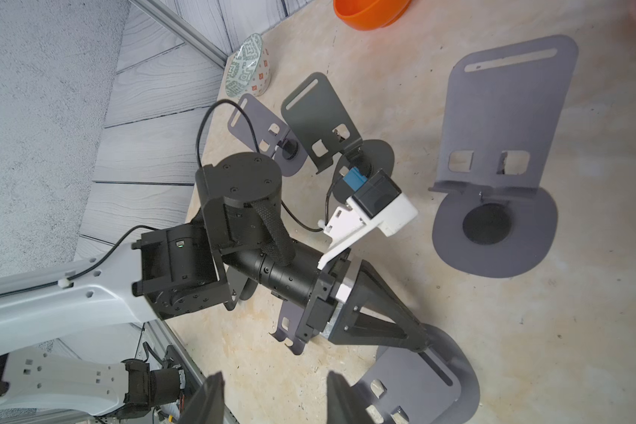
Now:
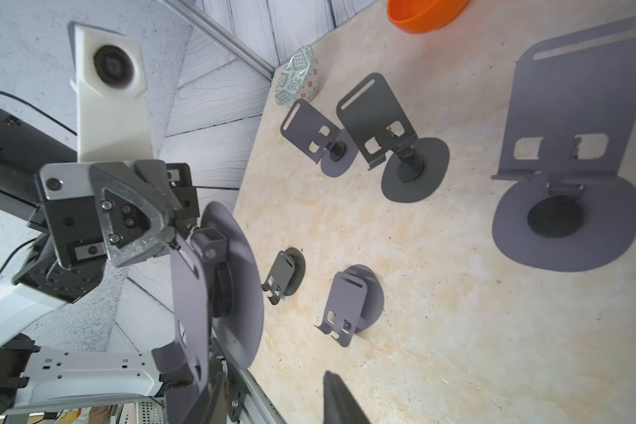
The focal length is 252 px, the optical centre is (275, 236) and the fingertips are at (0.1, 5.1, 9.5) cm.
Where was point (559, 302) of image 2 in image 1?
[489, 307]
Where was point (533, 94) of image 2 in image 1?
[465, 107]
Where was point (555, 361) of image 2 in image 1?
[485, 364]
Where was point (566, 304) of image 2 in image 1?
[495, 309]
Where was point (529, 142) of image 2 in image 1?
[462, 154]
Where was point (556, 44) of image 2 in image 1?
[484, 58]
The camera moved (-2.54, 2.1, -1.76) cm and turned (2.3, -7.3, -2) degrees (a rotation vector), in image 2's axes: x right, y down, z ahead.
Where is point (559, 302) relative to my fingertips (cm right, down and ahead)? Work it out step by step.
In image 1: (489, 307)
Lens distortion: small
Without the rotation = (489, 307) rotated by (-2.3, 7.3, 2) degrees = (552, 337)
Shift in y = 337 - 302 = 35 px
Pixels from centre = 337 - 236 = 101 px
Depth = (focal length · move down - pixels from centre · move ahead) / shift = (252 · 2.1 - 101 · (-1.76)) / 35 = (529.2 - (-177.76)) / 35 = 706.96 / 35 = 20.2 cm
Right of the camera ≈ 22.8 cm
Down from the camera ≈ 4.8 cm
From the fingertips = (right, down, depth) - fingertips = (22.8, 4.8, 20.2) - (0.1, 5.1, 9.5) = (22.7, -0.3, 10.7) cm
Is that point where the fingertips would close? no
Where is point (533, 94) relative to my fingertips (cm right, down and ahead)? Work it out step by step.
In image 1: (465, 107)
Lens distortion: small
Without the rotation = (465, 107) rotated by (-2.3, 7.3, 2) degrees = (521, 113)
Shift in y = 113 - 94 = 19 px
Pixels from centre = 113 - 236 = -123 px
Depth = (focal length · move down - pixels from centre · move ahead) / shift = (252 · 2.1 - (-123) · (-1.76)) / 19 = (529.2 - 216.48) / 19 = 312.72 / 19 = 16.5 cm
Right of the camera ≈ 16.9 cm
Down from the camera ≈ -8.7 cm
From the fingertips = (right, down, depth) - fingertips = (16.9, -8.7, 16.5) - (0.1, 5.1, 9.5) = (16.8, -13.8, 7.0) cm
Is that point where the fingertips would close? no
